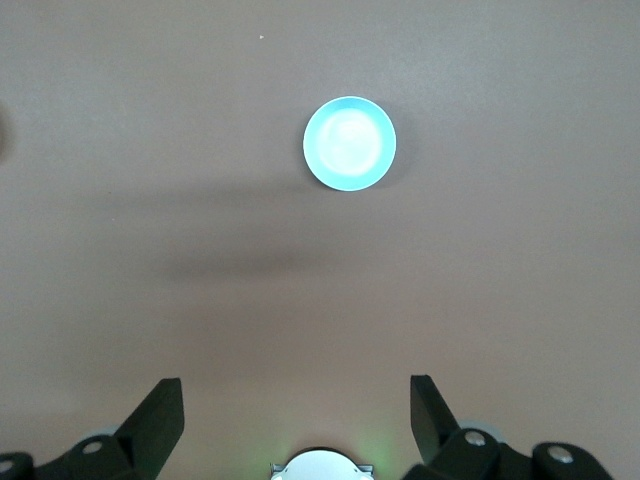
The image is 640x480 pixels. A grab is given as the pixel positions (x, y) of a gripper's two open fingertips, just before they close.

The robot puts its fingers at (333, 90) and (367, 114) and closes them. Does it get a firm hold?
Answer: No

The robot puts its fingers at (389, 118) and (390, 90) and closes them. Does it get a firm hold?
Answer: No

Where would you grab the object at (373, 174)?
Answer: [[350, 124], [351, 80]]

